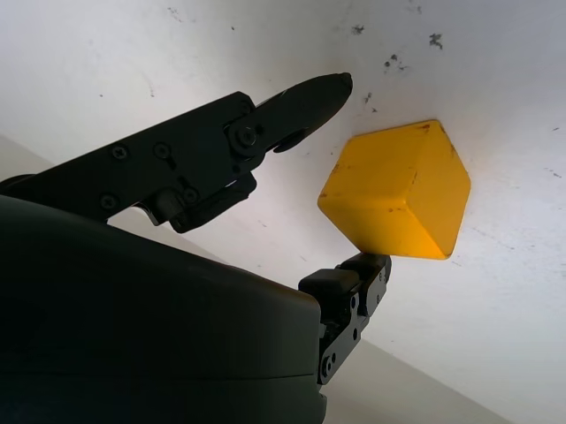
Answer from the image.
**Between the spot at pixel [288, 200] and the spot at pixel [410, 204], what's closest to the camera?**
the spot at pixel [410, 204]

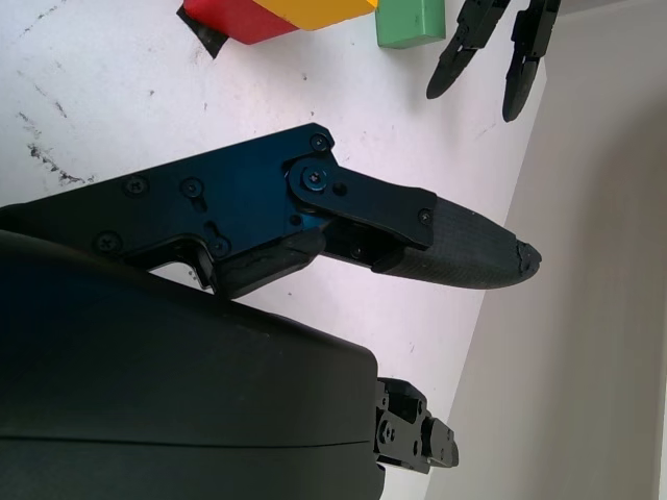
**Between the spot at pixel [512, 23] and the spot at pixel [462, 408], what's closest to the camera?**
the spot at pixel [512, 23]

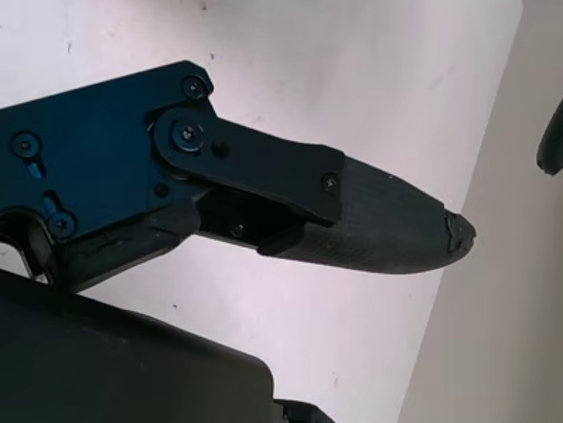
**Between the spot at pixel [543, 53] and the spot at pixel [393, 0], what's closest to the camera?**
the spot at pixel [393, 0]

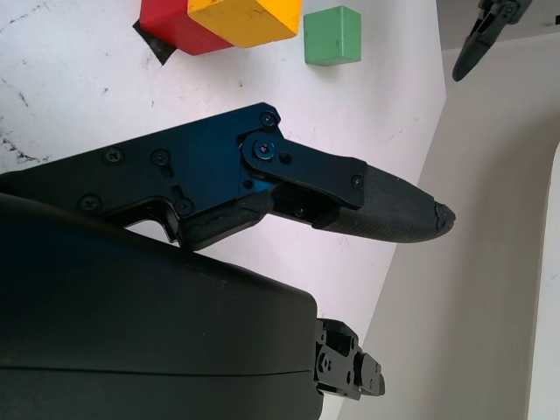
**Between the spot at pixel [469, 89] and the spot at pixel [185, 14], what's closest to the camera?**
the spot at pixel [185, 14]

